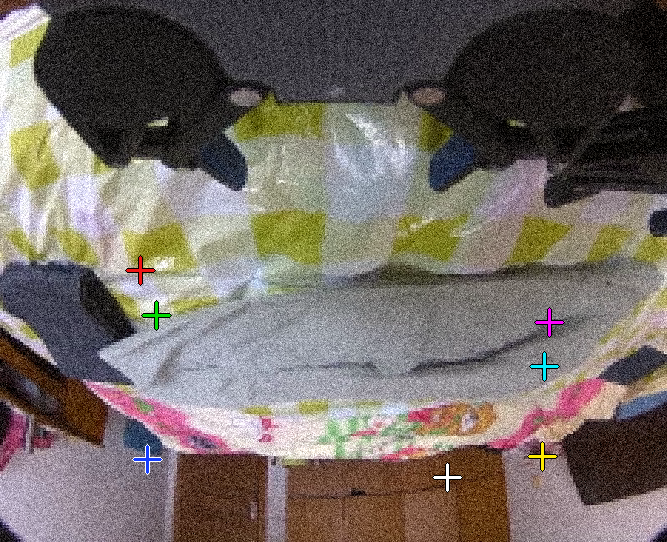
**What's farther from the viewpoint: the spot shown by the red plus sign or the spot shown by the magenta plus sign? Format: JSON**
{"answer": "spot shown by the magenta plus sign"}

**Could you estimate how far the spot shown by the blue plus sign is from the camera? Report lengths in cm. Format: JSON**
{"answer_cm": 188.6}

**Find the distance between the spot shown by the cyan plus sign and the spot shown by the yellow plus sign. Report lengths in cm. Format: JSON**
{"answer_cm": 134.8}

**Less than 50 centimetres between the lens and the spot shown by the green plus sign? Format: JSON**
{"answer": true}

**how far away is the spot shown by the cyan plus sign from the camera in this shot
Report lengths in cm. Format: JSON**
{"answer_cm": 40.9}

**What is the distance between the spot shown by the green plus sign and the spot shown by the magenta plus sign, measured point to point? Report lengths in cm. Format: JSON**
{"answer_cm": 48.4}

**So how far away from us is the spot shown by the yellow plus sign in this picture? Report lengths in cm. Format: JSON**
{"answer_cm": 113.8}

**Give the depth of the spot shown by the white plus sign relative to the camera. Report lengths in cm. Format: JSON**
{"answer_cm": 178.1}

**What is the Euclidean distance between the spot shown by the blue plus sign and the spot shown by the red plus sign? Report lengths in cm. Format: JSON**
{"answer_cm": 276.7}

